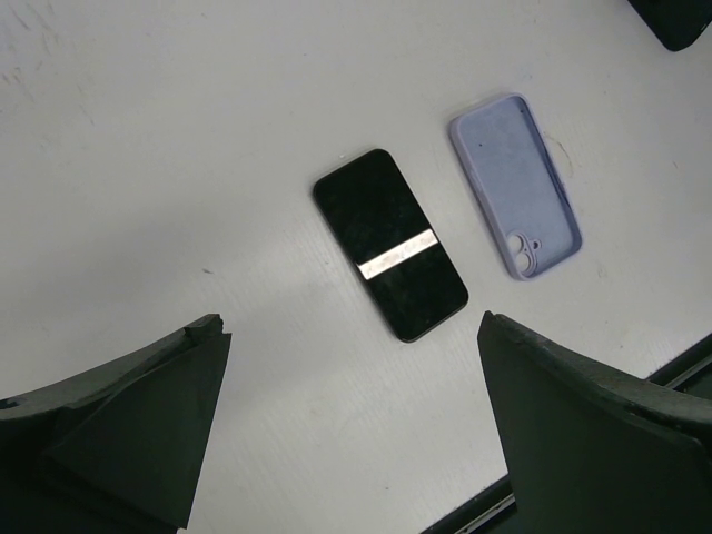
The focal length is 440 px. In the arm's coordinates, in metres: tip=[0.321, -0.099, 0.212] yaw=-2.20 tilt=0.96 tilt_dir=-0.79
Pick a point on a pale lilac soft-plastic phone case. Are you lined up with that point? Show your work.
Pale lilac soft-plastic phone case: at (497, 141)
Going straight down, the gripper lands at: (303, 309)
Offset right in the picture ≈ 0.161 m
Offset up in the picture ≈ 0.142 m
Picture right, in the arm's axes = (cos(yaw), sin(yaw)) = (cos(-2.20), sin(-2.20)) = (-0.589, -0.808)
Picture up, in the arm's axes = (-sin(yaw), cos(yaw)) = (0.808, -0.589)
Move = offset right × picture right + offset up × picture up = 0.161 × (-0.589, -0.808) + 0.142 × (0.808, -0.589) = (0.020, -0.214) m
Goal = tip + move = (0.321, -0.099) + (0.020, -0.214) = (0.341, -0.313) m
Length of the move = √(0.020² + (-0.214)²) = 0.215 m
Lined up (within 0.02 m)? 0.215 ≥ 0.02, so no
